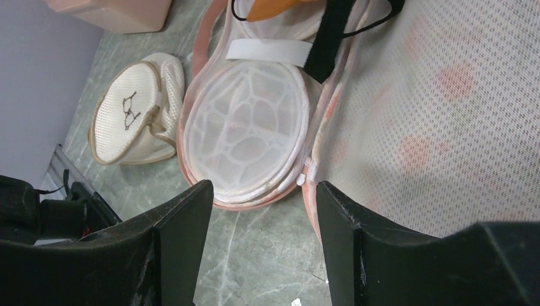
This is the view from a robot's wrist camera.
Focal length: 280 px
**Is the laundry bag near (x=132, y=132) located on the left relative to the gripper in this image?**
yes

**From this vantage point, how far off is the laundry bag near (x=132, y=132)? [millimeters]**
372 millimeters

